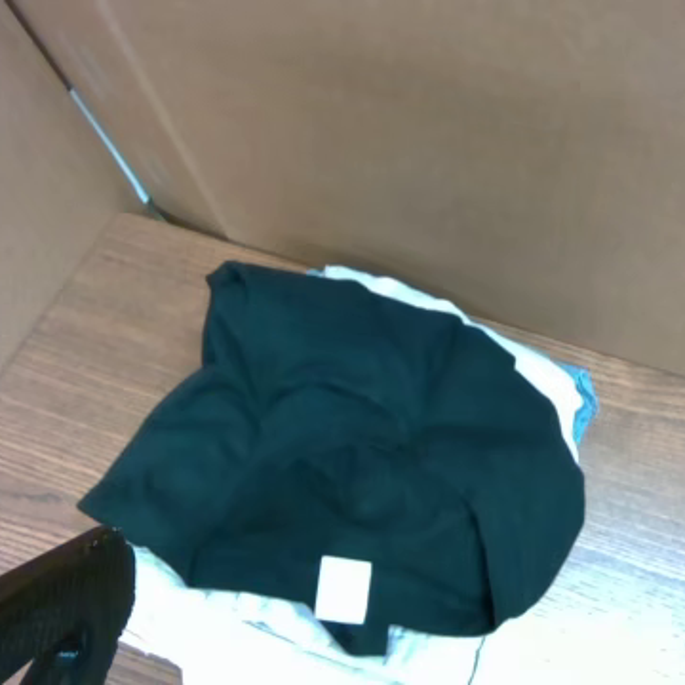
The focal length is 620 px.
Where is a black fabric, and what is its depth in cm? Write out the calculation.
Position in the image: (354, 440)
Opposite edges: (190, 376), (550, 581)
Apparent size = √((550 − 190)² + (581 − 376)²) = 414 px
Real size ≈ 25.8 cm
Distance = focal length × real size ÷ apparent size = 620 × 25.8 ÷ 414 = 38.6 cm
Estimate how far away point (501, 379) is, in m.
0.403
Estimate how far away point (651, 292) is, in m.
0.430
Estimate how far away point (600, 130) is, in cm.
31.6
